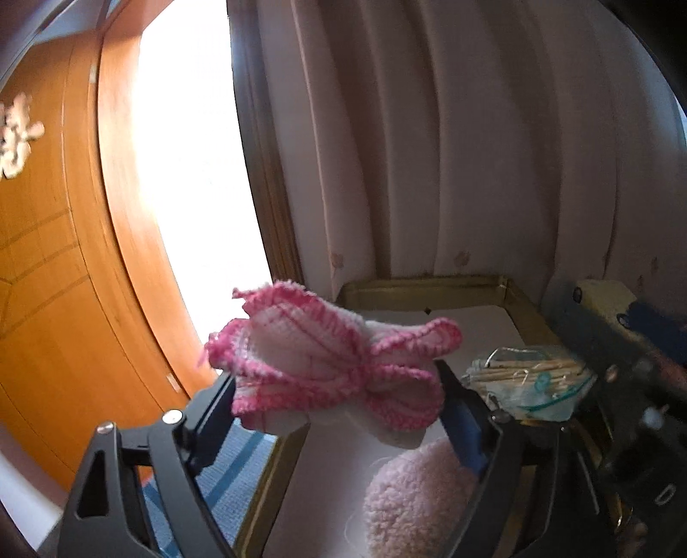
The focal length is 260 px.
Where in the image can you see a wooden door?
[52,301]

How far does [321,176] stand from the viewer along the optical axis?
0.199m

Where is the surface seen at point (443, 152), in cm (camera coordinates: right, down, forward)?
(7.6, -10.0, 15.6)

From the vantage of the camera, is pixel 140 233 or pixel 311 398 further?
pixel 140 233

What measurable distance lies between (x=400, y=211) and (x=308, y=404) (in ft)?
0.558

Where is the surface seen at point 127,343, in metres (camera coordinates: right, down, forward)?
(-0.753, 0.178, 0.717)

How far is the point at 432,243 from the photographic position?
209 millimetres

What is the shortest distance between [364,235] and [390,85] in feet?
0.426

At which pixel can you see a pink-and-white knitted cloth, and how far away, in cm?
(335, 365), 7.7 cm

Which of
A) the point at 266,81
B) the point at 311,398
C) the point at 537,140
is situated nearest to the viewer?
the point at 311,398

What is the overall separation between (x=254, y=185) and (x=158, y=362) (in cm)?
91.4

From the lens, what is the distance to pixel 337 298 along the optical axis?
0.265m

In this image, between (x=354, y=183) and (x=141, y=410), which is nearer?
(x=354, y=183)

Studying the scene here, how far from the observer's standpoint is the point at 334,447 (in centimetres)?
16.0

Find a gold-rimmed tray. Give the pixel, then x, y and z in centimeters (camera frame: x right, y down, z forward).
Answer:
(425, 292), at (8.5, -0.1, 24.1)

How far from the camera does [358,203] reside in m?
0.212

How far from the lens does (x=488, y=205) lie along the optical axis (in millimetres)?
174

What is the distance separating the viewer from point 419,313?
24.6cm

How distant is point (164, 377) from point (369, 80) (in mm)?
1135

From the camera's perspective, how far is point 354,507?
11.7cm
